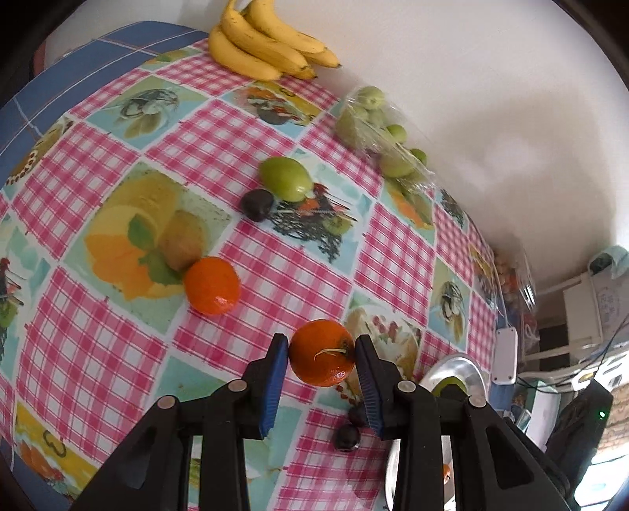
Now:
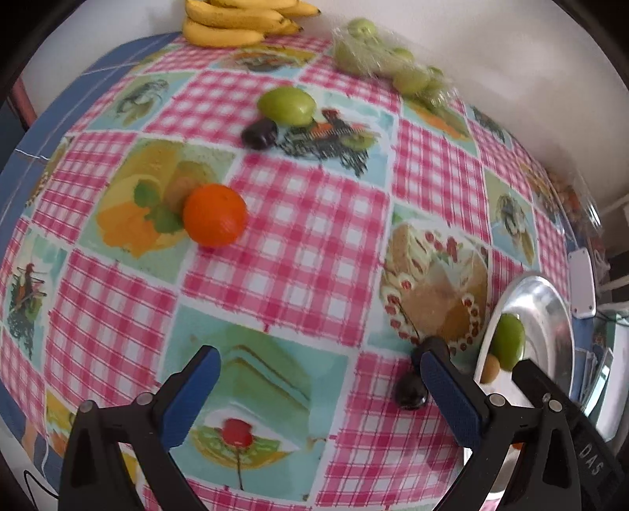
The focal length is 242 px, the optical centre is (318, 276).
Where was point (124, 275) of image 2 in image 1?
[113, 313]
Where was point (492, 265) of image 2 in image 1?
[423, 344]
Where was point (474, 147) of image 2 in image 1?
[433, 235]
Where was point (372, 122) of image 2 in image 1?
[353, 205]
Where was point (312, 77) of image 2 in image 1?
[312, 141]
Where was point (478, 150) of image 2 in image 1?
[435, 238]
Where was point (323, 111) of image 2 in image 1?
[314, 185]
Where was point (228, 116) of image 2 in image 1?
[229, 167]
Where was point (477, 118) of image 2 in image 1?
[444, 202]
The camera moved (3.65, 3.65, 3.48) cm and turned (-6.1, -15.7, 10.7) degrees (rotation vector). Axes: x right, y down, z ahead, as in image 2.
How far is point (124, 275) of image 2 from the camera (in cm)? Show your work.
Same point in image 1: (113, 313)
Lens distortion: too large to triangulate
Depth: about 13.2 cm
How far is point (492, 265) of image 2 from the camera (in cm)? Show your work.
Same point in image 1: (423, 344)
Lens distortion: too large to triangulate
Depth: about 19.7 cm
